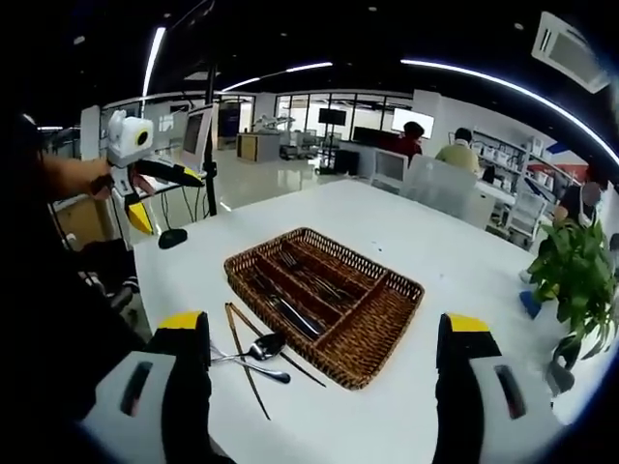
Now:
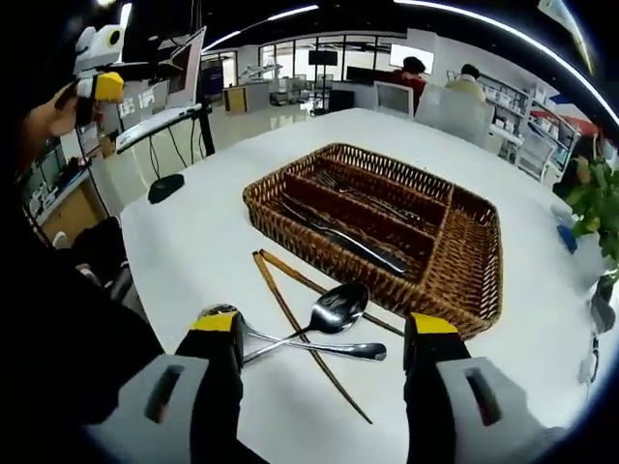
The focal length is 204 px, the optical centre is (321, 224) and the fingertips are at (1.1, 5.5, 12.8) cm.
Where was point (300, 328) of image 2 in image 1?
[242, 353]
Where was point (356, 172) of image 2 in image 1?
[308, 257]
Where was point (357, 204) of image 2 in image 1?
[295, 284]
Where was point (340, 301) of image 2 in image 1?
[269, 343]
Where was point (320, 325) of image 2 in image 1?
[254, 354]
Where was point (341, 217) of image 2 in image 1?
[288, 290]
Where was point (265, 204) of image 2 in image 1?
[239, 272]
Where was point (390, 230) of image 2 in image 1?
[316, 304]
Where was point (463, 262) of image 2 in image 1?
[376, 333]
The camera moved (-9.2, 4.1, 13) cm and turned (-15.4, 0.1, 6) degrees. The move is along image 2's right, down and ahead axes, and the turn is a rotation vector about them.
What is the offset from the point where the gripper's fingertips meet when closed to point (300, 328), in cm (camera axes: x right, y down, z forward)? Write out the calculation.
Same point in image 1: (242, 353)
Lens distortion: too large to triangulate
Depth ≈ 19.4 cm
Right of the camera ≈ -2.2 cm
Down from the camera ≈ 11.0 cm
From the fingertips = (right, down, depth) - fingertips = (-2.2, 11.0, 19.4) - (1.1, 5.5, 12.8) = (-3.3, 5.5, 6.6) cm
If I closed now, would that point be between the fingertips? no
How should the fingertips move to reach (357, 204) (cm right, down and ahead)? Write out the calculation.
Same point in image 1: (295, 284)
Lens distortion: small
Corrected for the turn = (295, 284) rotated by (15.4, -0.1, -6) degrees = (299, 230)
Parallax in x = 299 - 357 = -58 px
Pixels from centre = 299 - 321 = -22 px
Depth = (focal length * move right - pixels from centre * move ahead) / parallax = (204 * (-9.2) - (-22) * 13) / (-58) = (-1876.8 - (-286)) / (-58) = -1590.8 / (-58) = 27.4 cm
Right of the camera = (x - centre x) * depth / focal length = (357 - 321) * 27.4 / 204 = 4.8 cm
Down from the camera = (y - centre y) * depth / focal length = (204 - 224) * 27.4 / 204 = -2.7 cm
From the fingertips = (right, down, depth) - fingertips = (4.8, -2.7, 27.4) - (1.1, 5.5, 12.8) = (3.7, -8.2, 14.6) cm
If I closed now, would that point be between the fingertips? no
